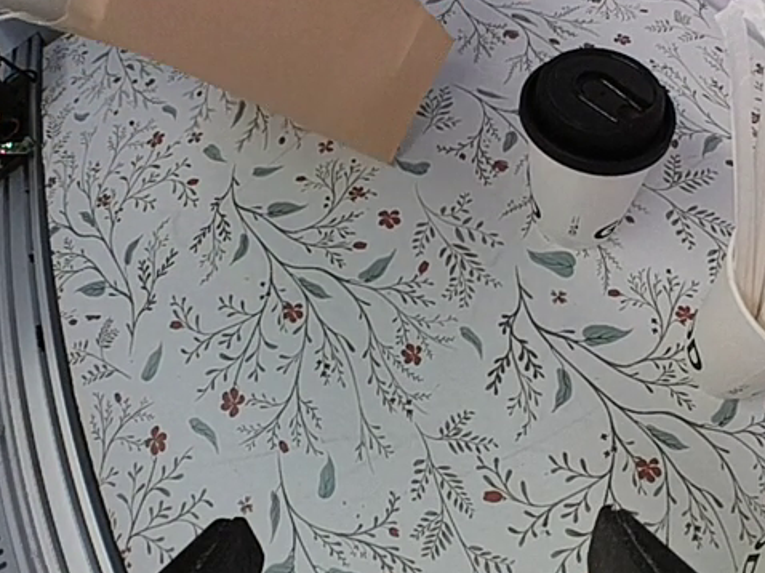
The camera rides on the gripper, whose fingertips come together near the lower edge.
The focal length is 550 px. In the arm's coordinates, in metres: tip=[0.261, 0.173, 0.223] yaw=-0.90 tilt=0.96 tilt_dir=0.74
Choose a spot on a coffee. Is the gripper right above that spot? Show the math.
Coffee: pixel (589, 167)
Going straight down, the gripper lands at: (458, 546)
Offset right in the image ~ 0.080 m
Offset up in the image ~ 0.173 m
Image right, in the arm's axes = (cos(yaw), sin(yaw)) = (cos(-0.90), sin(-0.90)) = (0.622, -0.783)
Image up, in the arm's axes = (-sin(yaw), cos(yaw)) = (0.783, 0.622)
Move = offset right * image right + offset up * image up = 0.080 * (0.622, -0.783) + 0.173 * (0.783, 0.622) = (0.185, 0.045) m
Target = tip + move = (0.261, 0.173) + (0.185, 0.045) = (0.446, 0.218) m
Distance to move = sqrt(0.185**2 + 0.045**2) = 0.190 m
Lined up (within 0.02 m)? 0.190 >= 0.02, so no
